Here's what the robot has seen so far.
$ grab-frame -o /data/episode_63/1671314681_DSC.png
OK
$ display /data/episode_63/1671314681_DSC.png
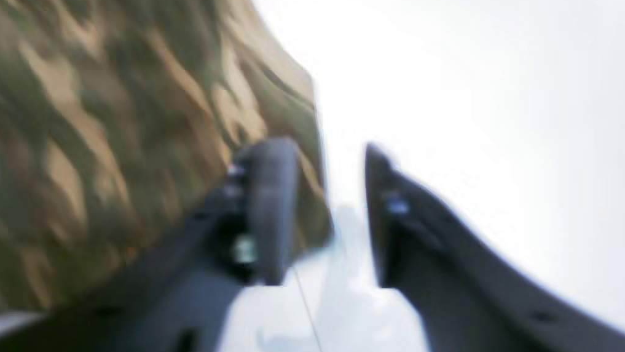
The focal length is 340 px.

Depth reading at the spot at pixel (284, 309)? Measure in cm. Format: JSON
{"answer_cm": 22.3}

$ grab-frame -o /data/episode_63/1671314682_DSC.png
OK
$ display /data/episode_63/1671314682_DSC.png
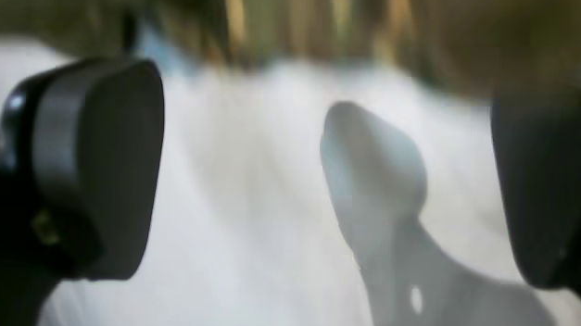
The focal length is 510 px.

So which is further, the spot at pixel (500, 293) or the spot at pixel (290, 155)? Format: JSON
{"answer": "spot at pixel (290, 155)"}

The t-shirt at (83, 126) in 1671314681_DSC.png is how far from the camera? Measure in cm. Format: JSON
{"answer_cm": 19.9}

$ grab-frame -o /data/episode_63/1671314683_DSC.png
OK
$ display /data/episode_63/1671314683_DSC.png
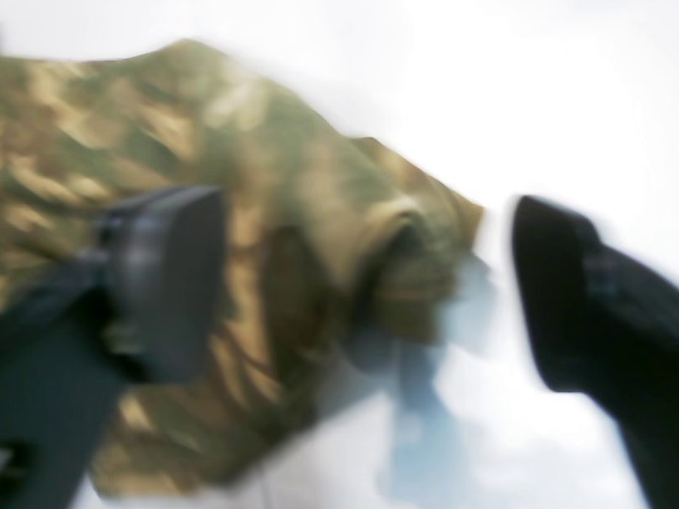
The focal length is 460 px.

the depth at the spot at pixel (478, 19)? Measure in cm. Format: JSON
{"answer_cm": 21.6}

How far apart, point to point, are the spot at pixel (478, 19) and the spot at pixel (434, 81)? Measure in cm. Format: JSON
{"answer_cm": 3.5}

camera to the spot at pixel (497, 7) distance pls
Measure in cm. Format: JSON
{"answer_cm": 21.3}

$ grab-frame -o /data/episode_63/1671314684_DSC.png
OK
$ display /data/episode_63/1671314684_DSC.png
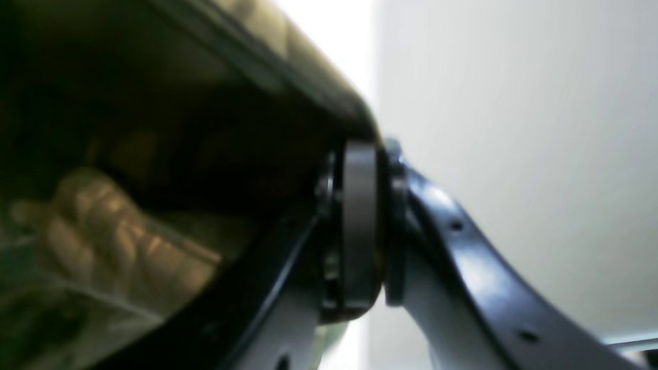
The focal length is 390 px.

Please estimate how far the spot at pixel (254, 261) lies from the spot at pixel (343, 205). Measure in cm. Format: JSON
{"answer_cm": 2.7}

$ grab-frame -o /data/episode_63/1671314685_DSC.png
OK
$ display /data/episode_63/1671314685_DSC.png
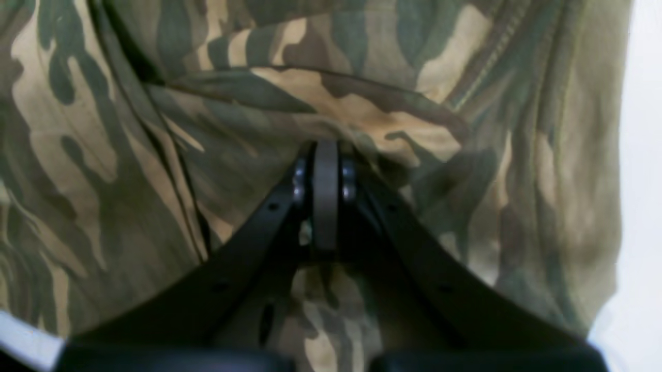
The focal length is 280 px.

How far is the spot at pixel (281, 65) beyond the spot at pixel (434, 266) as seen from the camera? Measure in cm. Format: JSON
{"answer_cm": 5.0}

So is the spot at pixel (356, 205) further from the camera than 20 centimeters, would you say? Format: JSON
{"answer": false}

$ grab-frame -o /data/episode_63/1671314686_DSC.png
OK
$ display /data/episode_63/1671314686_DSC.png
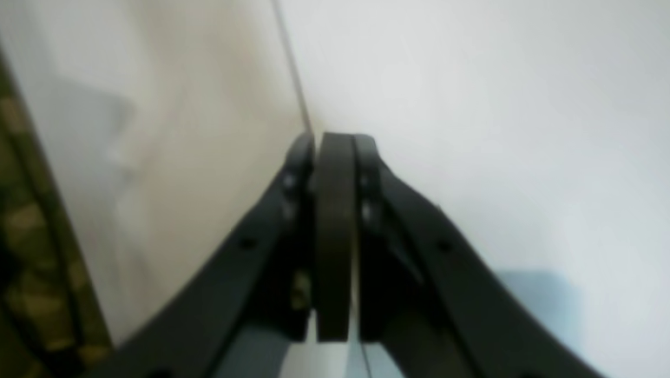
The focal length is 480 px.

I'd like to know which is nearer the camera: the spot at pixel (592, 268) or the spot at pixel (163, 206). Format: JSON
{"answer": "spot at pixel (592, 268)"}

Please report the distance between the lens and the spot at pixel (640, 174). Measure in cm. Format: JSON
{"answer_cm": 14.3}

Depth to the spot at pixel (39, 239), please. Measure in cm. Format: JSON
{"answer_cm": 18.2}

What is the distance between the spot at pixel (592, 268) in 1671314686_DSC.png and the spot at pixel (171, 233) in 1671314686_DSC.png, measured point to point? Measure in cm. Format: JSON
{"answer_cm": 14.5}

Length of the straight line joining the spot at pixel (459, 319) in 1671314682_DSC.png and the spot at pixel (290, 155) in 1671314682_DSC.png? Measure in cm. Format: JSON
{"answer_cm": 6.9}

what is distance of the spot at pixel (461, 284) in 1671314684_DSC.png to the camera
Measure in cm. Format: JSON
{"answer_cm": 6.3}

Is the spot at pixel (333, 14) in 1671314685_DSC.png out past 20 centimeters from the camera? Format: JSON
{"answer": false}

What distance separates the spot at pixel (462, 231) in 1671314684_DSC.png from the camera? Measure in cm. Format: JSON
{"answer_cm": 7.6}

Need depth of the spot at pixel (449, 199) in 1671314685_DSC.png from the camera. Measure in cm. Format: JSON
{"answer_cm": 11.0}

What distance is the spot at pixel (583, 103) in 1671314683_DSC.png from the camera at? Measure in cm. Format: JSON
{"answer_cm": 19.5}

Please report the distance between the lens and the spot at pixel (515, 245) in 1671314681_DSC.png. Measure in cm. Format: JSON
{"answer_cm": 20.2}

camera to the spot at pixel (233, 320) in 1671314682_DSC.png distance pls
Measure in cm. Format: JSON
{"answer_cm": 21.0}

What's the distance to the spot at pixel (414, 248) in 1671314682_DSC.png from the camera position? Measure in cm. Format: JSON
{"answer_cm": 13.6}

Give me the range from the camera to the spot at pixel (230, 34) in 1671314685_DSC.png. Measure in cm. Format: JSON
{"answer_cm": 11.4}

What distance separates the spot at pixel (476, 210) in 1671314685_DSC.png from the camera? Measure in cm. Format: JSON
{"answer_cm": 11.0}

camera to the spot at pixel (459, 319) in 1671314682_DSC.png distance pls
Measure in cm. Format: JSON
{"answer_cm": 13.0}

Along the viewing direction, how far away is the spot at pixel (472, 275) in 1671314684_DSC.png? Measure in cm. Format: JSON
{"answer_cm": 6.4}

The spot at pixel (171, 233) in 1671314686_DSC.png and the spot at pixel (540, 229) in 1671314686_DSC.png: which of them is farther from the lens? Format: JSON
{"answer": "spot at pixel (171, 233) in 1671314686_DSC.png"}

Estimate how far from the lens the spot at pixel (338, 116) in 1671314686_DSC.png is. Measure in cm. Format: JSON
{"answer_cm": 16.2}

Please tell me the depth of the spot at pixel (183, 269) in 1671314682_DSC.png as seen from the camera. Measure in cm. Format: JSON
{"answer_cm": 23.0}

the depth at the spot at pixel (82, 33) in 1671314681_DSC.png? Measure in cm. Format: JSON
{"answer_cm": 20.0}

